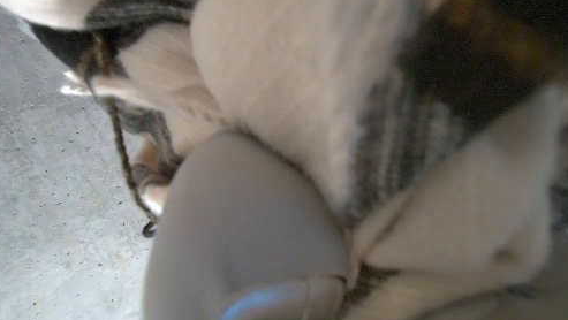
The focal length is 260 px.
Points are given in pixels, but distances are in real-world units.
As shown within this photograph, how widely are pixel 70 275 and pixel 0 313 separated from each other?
14.7cm

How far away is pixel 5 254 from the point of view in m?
0.63

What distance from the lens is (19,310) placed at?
2.123 ft

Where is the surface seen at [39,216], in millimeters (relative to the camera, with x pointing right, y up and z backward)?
(-646, -141, -675)

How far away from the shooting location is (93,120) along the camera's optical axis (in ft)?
2.50

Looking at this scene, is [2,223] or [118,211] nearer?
[2,223]

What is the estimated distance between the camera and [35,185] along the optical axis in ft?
2.20

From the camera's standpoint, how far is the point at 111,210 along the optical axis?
78.8cm

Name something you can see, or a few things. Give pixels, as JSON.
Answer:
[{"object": "scarf", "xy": [380, 117]}]

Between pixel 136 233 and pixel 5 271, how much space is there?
0.30m

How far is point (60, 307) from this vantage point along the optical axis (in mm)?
705

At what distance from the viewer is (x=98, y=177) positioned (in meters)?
0.77

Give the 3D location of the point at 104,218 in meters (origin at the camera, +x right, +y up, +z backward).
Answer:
(-0.547, -0.165, -0.774)

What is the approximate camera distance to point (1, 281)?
0.63m

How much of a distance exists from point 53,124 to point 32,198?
184 millimetres

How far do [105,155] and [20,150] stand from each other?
0.18 meters

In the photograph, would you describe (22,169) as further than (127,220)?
No

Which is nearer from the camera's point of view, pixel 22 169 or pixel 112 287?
pixel 22 169
